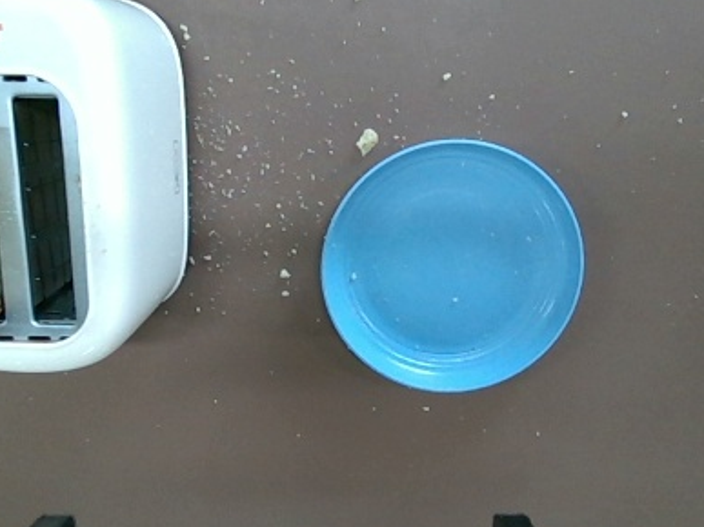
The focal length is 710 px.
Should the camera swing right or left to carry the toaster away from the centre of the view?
right
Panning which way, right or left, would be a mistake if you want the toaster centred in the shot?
right
